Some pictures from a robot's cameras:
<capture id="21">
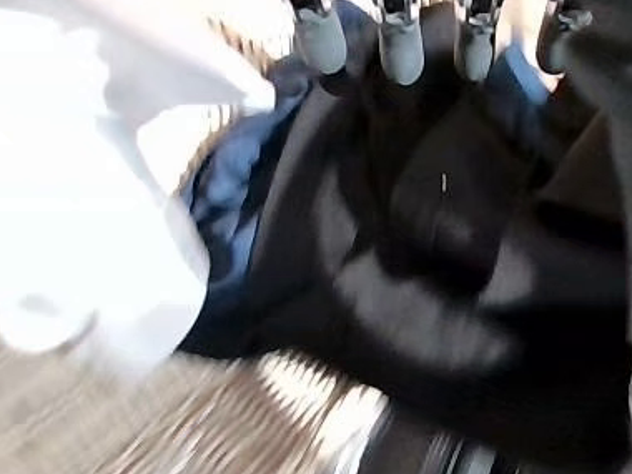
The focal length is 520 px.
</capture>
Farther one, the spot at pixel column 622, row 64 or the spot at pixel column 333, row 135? spot at pixel column 333, row 135
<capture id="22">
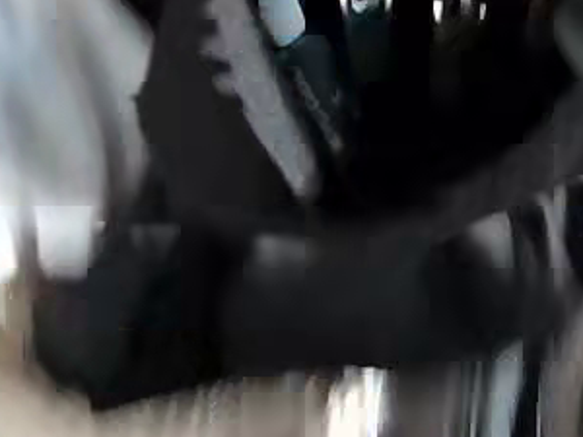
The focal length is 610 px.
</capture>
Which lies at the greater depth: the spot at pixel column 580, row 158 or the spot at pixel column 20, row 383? spot at pixel column 20, row 383
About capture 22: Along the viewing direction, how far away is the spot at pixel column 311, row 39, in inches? 5.6
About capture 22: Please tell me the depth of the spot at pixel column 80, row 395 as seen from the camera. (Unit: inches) 9.4
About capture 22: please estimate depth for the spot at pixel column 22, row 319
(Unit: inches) 9.3
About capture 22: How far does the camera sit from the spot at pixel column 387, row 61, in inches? 5.6
